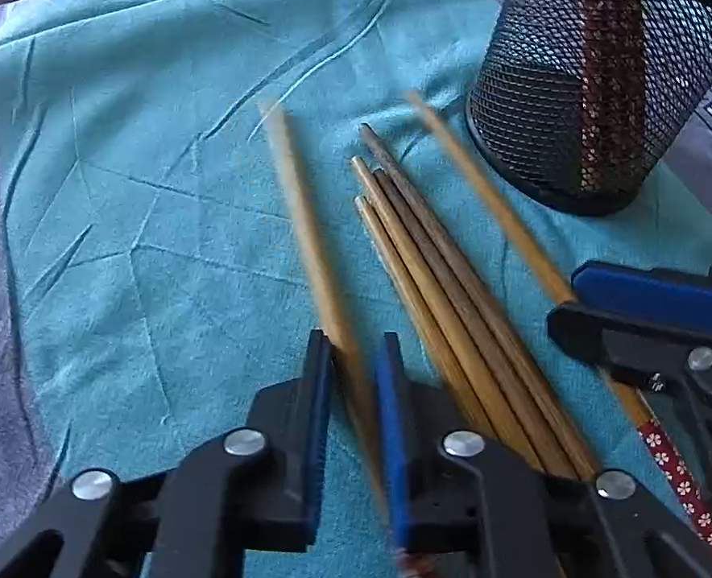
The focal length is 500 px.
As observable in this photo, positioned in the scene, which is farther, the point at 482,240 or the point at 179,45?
the point at 179,45

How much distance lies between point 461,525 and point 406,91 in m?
0.156

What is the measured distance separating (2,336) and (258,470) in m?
0.091

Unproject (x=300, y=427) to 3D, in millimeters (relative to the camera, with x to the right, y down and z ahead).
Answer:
(-10, 26, 89)

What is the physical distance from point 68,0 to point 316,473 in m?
0.227

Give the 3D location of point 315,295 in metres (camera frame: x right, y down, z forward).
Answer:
(-0.011, 0.002, 0.134)

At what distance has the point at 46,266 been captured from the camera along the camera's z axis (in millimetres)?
126

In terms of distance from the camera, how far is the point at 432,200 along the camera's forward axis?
0.155 metres

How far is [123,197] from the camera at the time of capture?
141 mm

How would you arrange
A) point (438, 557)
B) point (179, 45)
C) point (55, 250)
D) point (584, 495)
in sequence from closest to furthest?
point (584, 495) → point (438, 557) → point (55, 250) → point (179, 45)

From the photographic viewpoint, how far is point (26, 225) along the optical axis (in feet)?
0.428

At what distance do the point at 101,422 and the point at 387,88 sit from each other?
150mm

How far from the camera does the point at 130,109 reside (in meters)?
0.156

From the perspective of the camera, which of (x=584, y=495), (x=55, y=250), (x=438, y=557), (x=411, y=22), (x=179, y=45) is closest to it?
(x=584, y=495)

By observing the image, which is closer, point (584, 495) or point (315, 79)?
point (584, 495)

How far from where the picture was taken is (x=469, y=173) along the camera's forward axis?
0.162 meters

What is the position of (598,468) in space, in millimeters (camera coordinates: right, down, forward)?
(64, 50, 116)

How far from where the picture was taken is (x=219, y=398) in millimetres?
118

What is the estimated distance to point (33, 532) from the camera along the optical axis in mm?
55

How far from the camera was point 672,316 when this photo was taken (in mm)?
117

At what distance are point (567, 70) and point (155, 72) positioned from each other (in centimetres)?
14.6

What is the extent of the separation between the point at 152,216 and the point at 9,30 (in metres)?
0.137

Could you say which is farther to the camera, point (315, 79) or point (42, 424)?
point (315, 79)
